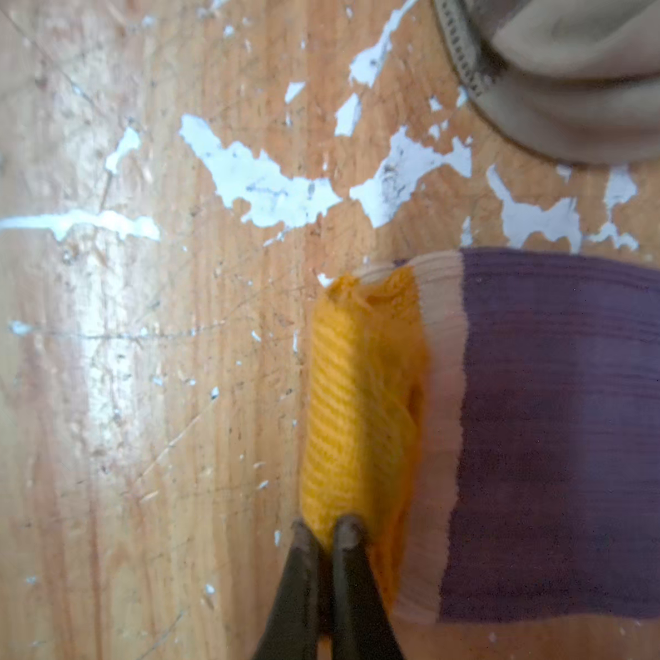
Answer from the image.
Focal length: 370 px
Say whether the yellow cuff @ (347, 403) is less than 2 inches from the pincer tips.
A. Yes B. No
A
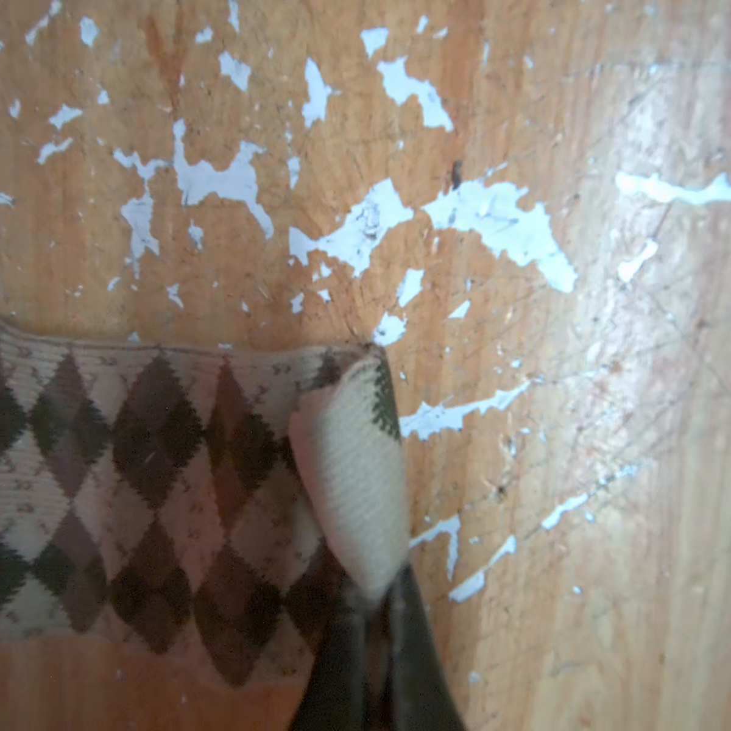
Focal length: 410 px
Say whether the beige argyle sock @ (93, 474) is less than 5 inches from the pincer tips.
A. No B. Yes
B
